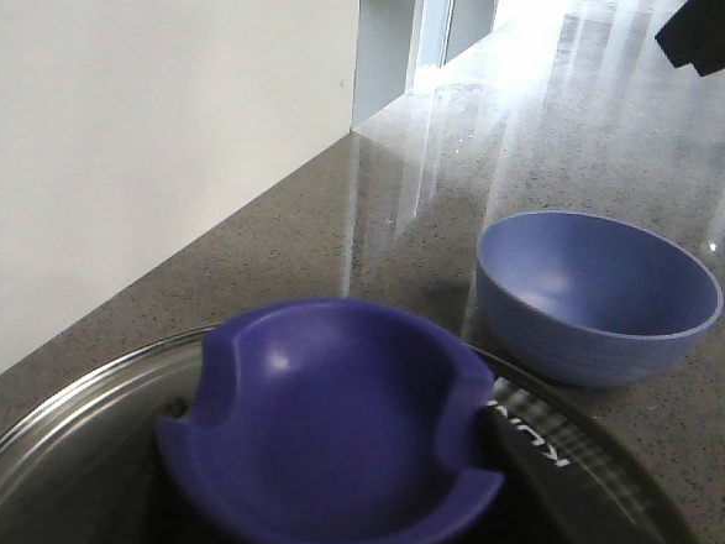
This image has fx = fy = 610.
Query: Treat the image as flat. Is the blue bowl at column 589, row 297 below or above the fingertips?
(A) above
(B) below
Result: (A) above
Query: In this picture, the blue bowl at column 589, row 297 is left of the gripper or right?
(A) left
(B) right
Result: (B) right
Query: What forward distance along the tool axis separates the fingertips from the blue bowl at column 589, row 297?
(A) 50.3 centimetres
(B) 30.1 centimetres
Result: (B) 30.1 centimetres
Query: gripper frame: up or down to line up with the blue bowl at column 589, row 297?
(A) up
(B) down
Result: (B) down
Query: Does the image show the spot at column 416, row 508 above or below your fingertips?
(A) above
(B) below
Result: (B) below
